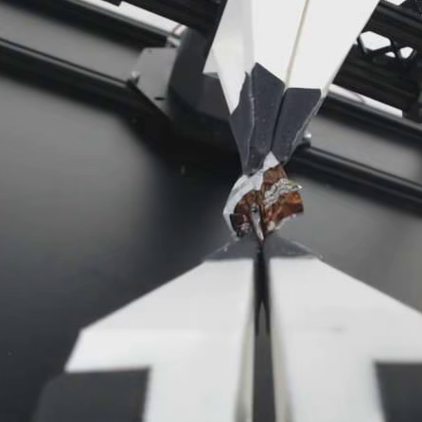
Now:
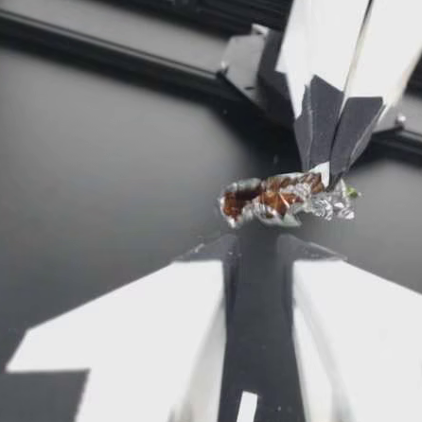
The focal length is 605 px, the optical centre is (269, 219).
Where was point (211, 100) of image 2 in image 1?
[120, 109]
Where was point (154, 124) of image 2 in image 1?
[59, 129]
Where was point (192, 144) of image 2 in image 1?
[99, 151]
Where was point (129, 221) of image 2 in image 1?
[27, 227]
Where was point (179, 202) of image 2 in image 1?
[82, 210]
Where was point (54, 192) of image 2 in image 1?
out of view
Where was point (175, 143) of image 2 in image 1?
[81, 150]
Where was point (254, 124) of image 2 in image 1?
[163, 135]
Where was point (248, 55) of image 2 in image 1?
[160, 66]
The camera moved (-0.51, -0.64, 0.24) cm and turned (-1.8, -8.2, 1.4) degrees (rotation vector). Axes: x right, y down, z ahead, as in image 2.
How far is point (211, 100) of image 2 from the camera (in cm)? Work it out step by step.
In image 1: (120, 109)
Lens distortion: small
Corrected for the turn = (120, 109) rotated by (1.8, 8.2, -1.4) degrees = (206, 95)
Disparity in x = 206 − 211 = -5 px, too small to triangulate
Depth by eye ≈ 59.9 cm
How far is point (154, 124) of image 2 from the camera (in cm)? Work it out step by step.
In image 1: (59, 129)
Lens distortion: small
Corrected for the turn = (59, 129) rotated by (1.8, 8.2, -1.4) degrees = (149, 117)
Disparity in y = 117 − 124 = -7 px, too small to triangulate
Depth by eye ≈ 54.3 cm
